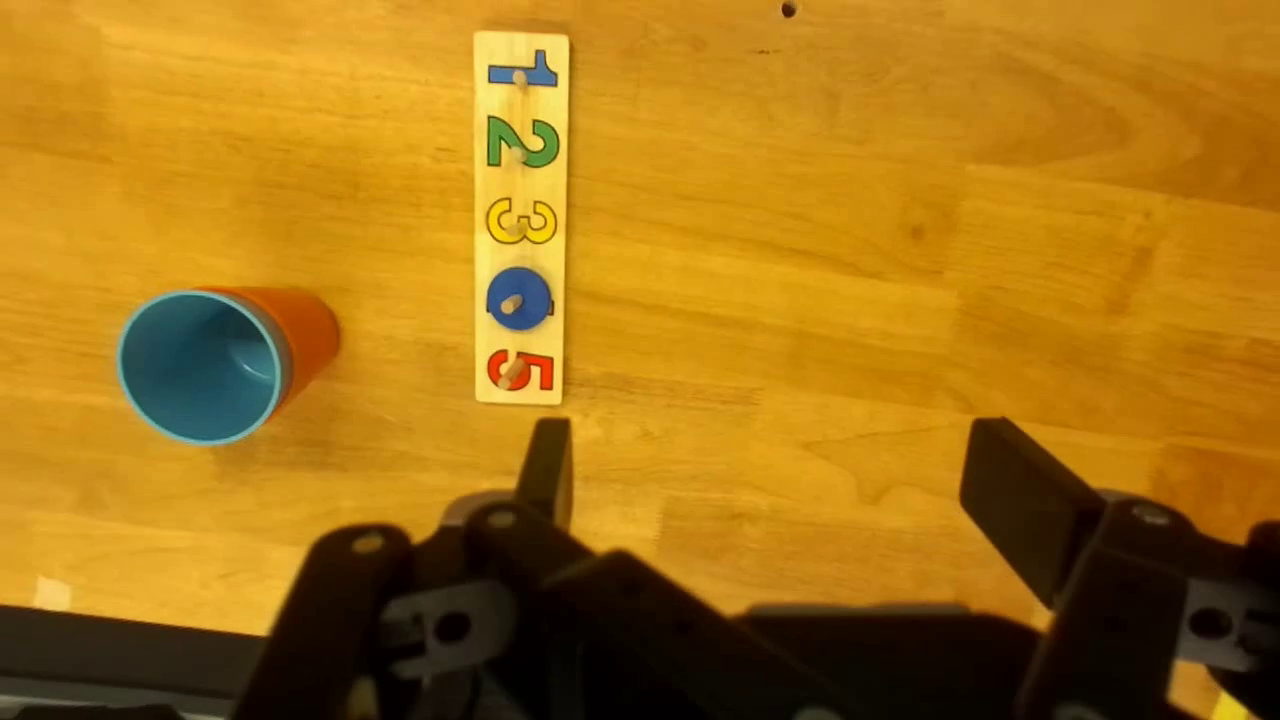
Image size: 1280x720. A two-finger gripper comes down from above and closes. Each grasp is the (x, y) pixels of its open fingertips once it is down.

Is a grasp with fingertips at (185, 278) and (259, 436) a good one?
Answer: Yes

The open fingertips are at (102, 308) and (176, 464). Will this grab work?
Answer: No

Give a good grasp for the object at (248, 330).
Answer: [[185, 278], [263, 435]]

